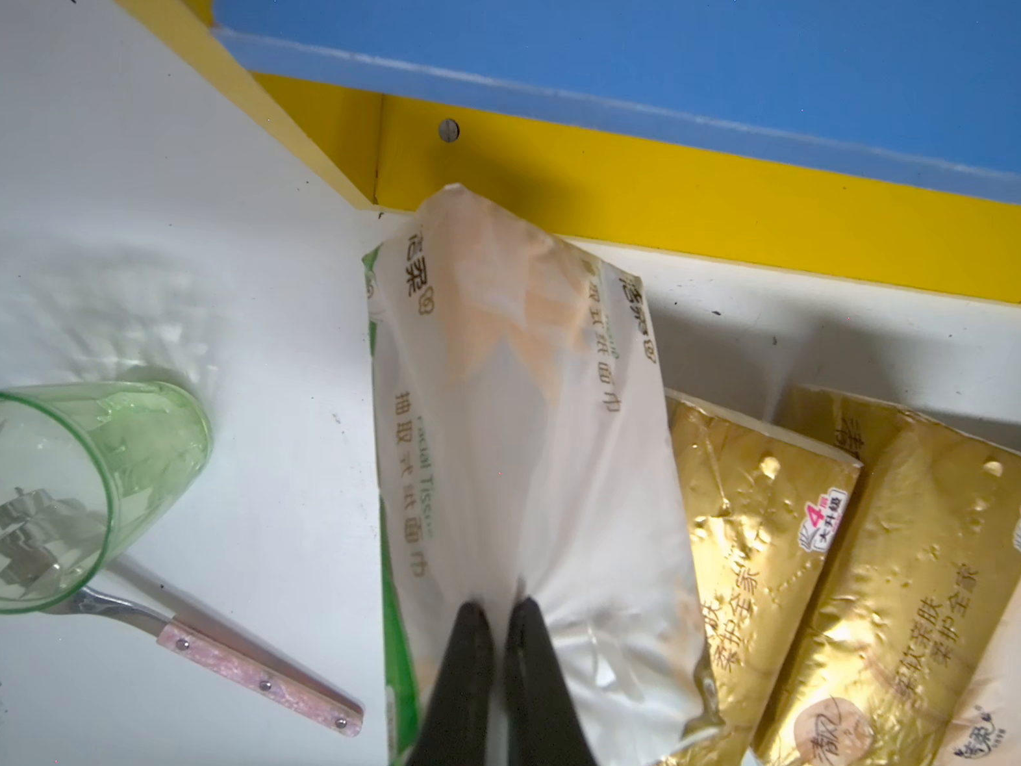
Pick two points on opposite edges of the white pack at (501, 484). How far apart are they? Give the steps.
True size ≈ 8.4 cm
Endpoints: (385, 504), (673, 455)
Apparent size = sqrt((673 - 385)^2 + (504 - 455)^2) = 292 px
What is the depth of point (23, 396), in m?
0.145
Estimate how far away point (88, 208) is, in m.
0.208
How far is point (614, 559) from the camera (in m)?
0.108
